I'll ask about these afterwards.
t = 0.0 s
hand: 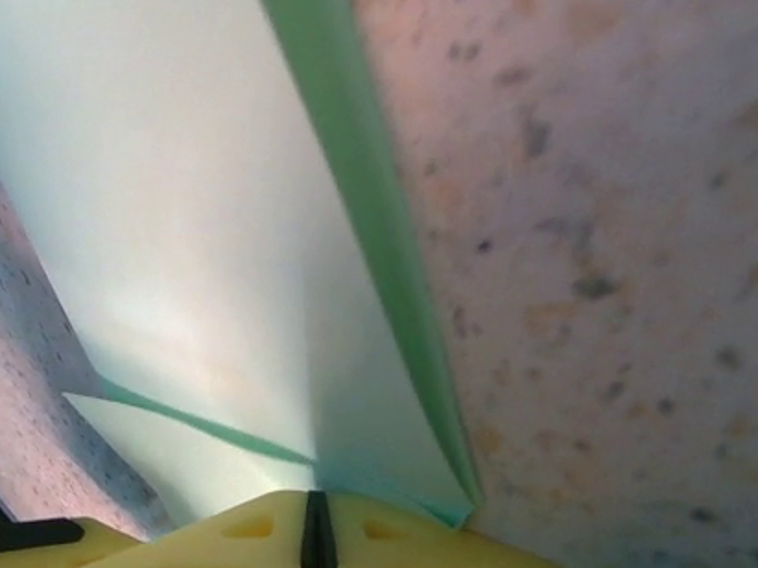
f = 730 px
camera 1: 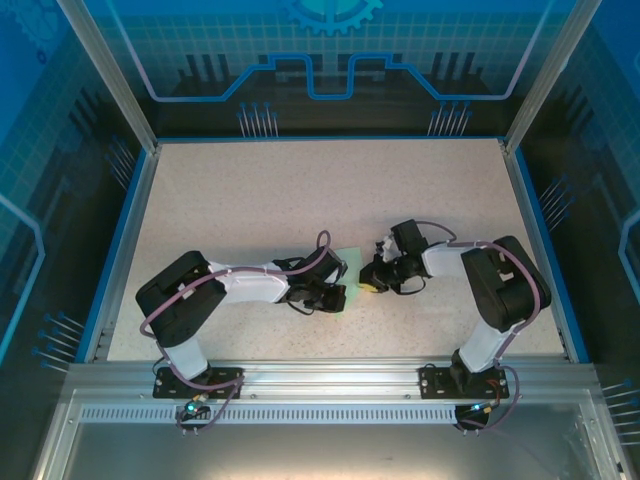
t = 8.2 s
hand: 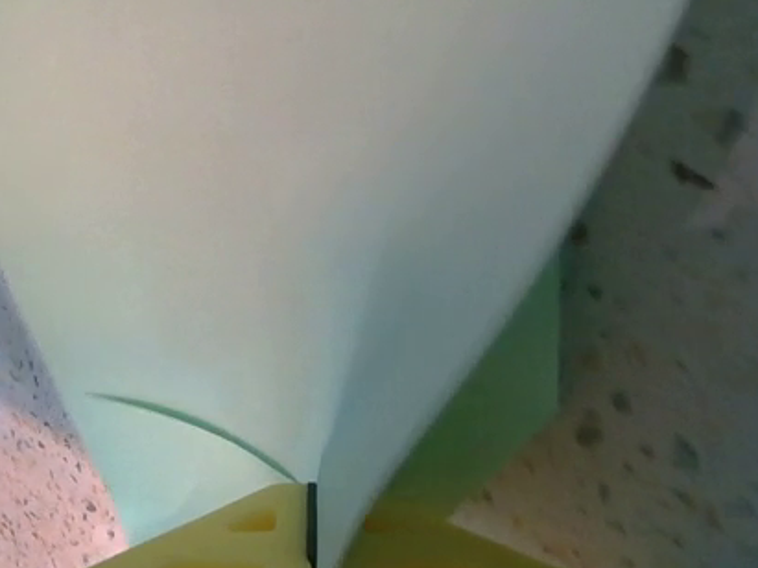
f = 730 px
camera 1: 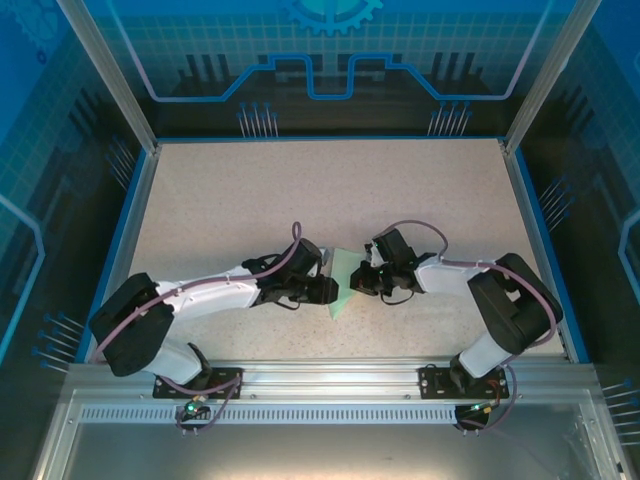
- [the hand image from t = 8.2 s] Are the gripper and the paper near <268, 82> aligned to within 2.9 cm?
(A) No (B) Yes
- A
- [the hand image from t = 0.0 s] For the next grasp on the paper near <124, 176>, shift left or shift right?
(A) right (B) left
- B
